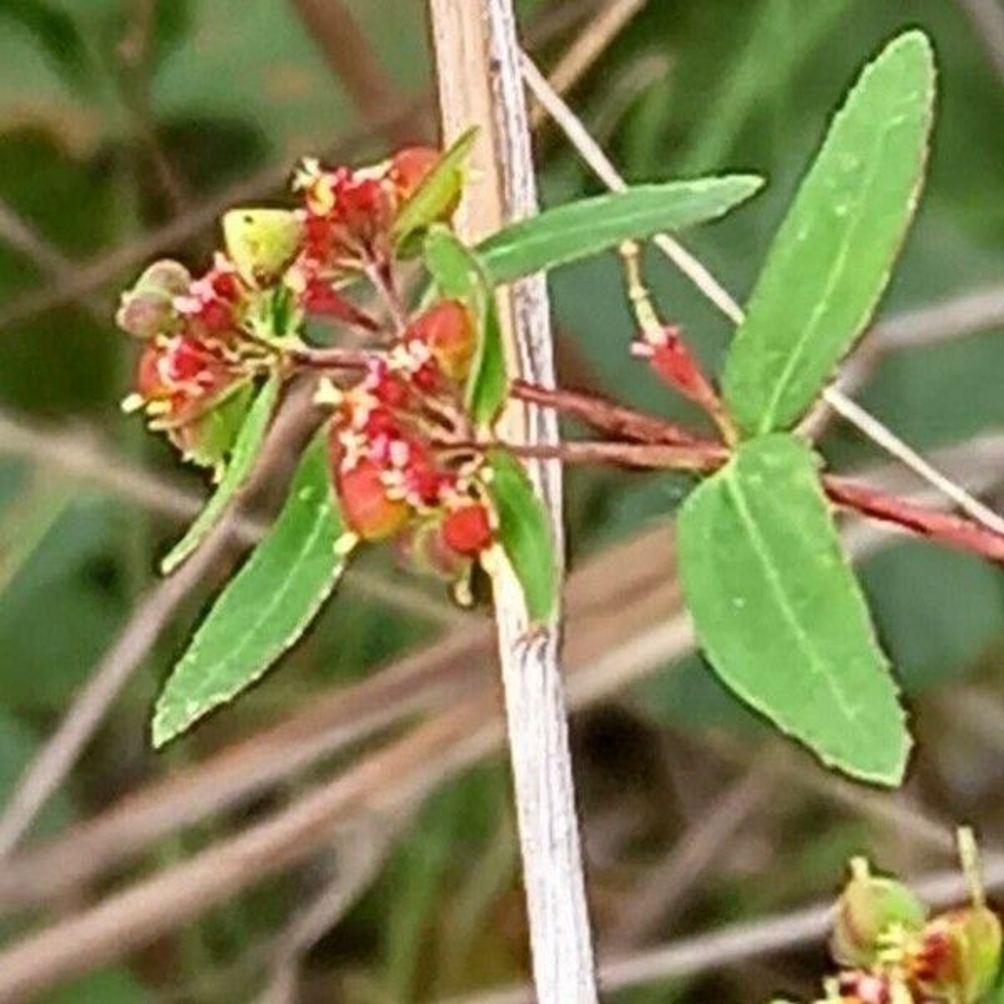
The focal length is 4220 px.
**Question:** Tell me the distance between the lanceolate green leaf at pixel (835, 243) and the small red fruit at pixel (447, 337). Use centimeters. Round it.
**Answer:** 1 cm.

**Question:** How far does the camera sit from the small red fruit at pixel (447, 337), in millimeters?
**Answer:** 108 mm.

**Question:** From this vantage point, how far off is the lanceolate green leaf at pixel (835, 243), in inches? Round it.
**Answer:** 4 in.

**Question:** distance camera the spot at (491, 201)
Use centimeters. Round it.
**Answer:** 12 cm.

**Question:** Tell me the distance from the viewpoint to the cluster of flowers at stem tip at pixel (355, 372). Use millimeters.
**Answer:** 111 mm.

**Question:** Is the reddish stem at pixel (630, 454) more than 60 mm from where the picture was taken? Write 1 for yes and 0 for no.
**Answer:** 1

